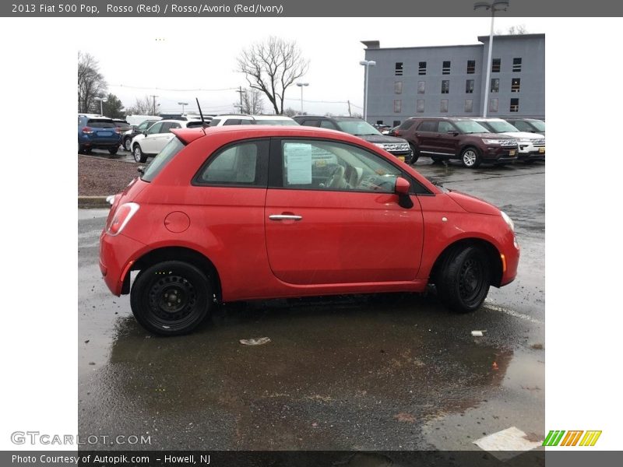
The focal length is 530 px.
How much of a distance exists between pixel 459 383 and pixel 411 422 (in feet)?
2.18

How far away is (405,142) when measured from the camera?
1758cm

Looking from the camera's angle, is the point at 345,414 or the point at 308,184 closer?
the point at 345,414

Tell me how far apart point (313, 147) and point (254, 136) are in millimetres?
525

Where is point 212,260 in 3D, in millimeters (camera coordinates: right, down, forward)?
(-801, 218, 4324)

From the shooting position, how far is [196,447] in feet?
9.87

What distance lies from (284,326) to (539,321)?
238 cm

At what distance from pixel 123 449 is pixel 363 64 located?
1393 inches

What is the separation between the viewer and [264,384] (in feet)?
12.2

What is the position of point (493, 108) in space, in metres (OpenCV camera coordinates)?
(24.29, -16.70, 71.06)

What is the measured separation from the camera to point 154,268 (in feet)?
14.1

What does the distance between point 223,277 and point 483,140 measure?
16217 millimetres

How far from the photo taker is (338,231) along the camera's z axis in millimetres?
4531

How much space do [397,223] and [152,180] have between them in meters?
2.11

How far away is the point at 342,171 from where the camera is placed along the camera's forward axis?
4.69 metres

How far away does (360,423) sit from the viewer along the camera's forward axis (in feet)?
10.7

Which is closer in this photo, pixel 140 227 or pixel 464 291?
pixel 140 227

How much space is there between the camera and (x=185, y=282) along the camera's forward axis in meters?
4.39

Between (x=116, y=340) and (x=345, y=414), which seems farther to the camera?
(x=116, y=340)

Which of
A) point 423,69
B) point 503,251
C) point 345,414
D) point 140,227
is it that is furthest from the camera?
point 423,69

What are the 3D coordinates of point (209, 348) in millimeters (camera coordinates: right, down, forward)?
(-818, 924, 4281)

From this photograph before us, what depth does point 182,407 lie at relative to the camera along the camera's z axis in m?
3.42

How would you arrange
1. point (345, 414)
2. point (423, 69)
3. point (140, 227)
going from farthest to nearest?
point (423, 69), point (140, 227), point (345, 414)
